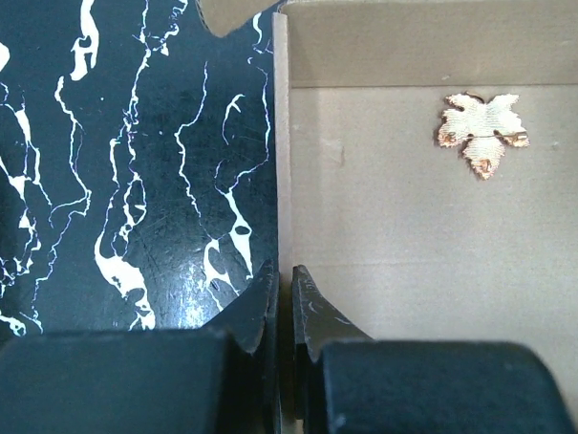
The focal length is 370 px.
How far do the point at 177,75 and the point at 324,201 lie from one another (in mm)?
101

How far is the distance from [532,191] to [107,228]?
213 mm

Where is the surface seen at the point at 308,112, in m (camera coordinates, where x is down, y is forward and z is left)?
(-0.052, 0.187, -0.010)

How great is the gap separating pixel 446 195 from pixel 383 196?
31 millimetres

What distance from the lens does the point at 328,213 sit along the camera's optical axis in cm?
18.3

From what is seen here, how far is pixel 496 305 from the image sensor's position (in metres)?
0.178

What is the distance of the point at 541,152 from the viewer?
18.3 cm

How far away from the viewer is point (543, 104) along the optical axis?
184 millimetres

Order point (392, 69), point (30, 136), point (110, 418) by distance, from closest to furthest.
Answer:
point (110, 418) → point (392, 69) → point (30, 136)

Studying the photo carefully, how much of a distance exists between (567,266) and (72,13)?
0.286 m

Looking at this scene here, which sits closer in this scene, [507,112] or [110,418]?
[110,418]

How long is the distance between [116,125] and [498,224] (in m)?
0.199

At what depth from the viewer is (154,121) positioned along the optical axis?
19.3 centimetres

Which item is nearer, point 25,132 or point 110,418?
point 110,418

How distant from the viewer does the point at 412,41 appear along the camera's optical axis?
15.4 cm

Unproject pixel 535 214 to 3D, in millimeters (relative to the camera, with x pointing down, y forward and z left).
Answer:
(-1, 181, -122)

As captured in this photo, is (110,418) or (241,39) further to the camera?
(241,39)

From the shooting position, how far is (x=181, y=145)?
7.56 inches

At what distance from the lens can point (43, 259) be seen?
18.5 centimetres

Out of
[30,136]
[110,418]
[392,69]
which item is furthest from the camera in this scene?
[30,136]

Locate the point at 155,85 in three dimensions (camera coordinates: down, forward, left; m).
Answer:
(-0.069, 0.196, 0.070)

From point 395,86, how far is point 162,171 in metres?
0.124

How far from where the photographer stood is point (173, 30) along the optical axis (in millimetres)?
199
